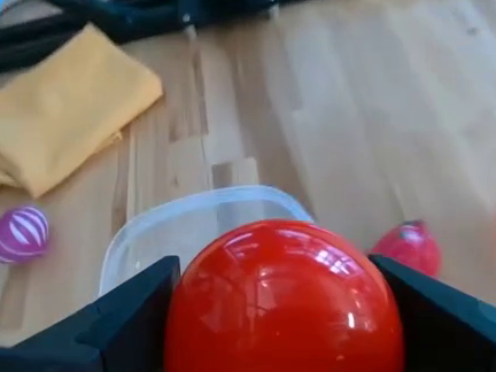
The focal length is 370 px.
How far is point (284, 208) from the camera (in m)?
0.33
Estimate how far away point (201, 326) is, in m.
0.07
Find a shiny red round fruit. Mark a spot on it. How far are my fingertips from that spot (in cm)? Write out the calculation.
Where the fingertips would meet: pixel (277, 272), depth ≈ 10.9 cm
Shiny red round fruit: pixel (286, 316), depth ≈ 7.1 cm
Ahead = object depth − fingertip depth = 7.1 − 10.9 = -3.8 cm
Right of the fingertips ≈ -0.2 cm
Down from the fingertips ≈ 0.2 cm
Distance = √(ahead² + right² + down²) = √((-3.8)² + (-0.2)² + 0.2²) = 3.8 cm
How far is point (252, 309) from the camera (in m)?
0.07
